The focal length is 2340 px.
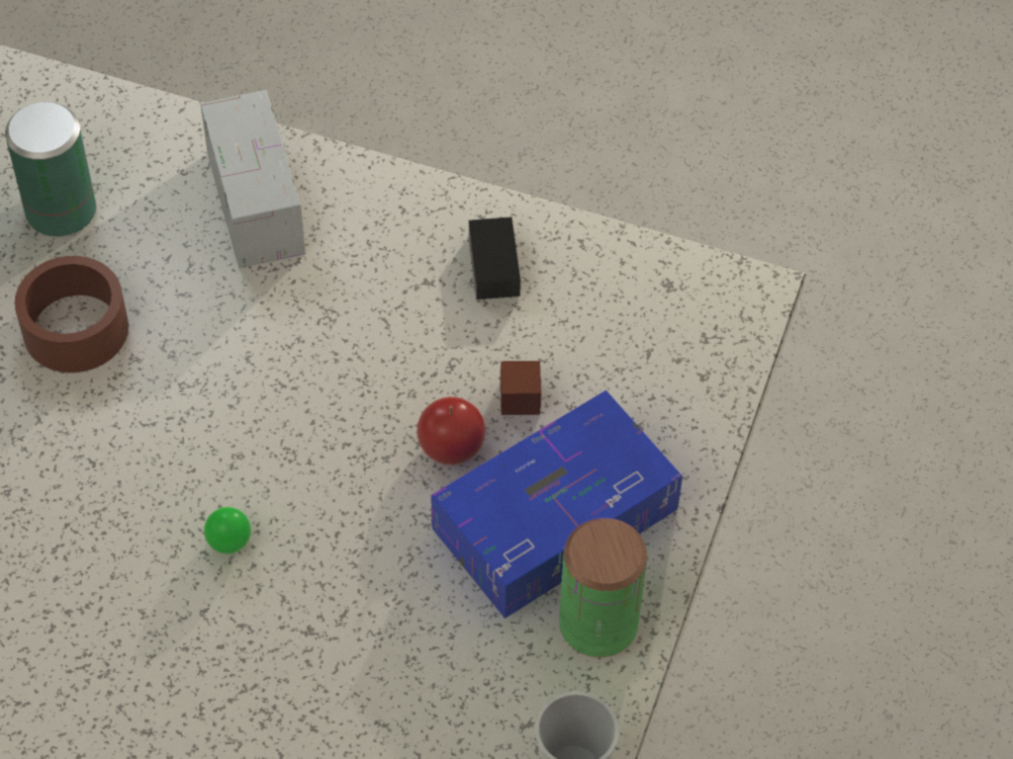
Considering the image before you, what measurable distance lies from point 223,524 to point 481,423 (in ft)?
0.78

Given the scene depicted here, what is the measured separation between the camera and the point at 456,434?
1988 millimetres

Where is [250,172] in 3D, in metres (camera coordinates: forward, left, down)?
(2.113, 0.231, -0.188)

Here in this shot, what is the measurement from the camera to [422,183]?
2.20 metres

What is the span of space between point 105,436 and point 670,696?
0.94 metres

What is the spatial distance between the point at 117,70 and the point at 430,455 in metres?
1.44

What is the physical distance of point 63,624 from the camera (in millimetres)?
1937

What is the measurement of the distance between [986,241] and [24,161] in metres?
1.50

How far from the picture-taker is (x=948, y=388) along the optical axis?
2.99 meters

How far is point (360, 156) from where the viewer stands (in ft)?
7.29

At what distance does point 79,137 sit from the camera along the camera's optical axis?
208.4 centimetres

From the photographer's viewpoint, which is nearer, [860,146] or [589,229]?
[589,229]

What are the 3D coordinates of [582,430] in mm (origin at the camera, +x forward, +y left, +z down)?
(1984, -64, 43)

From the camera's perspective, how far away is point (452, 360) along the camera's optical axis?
209.1 cm

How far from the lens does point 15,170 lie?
6.886ft

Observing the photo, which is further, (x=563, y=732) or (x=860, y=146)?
(x=860, y=146)

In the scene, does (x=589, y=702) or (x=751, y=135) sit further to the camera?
(x=751, y=135)

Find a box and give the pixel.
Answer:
[253, 179]
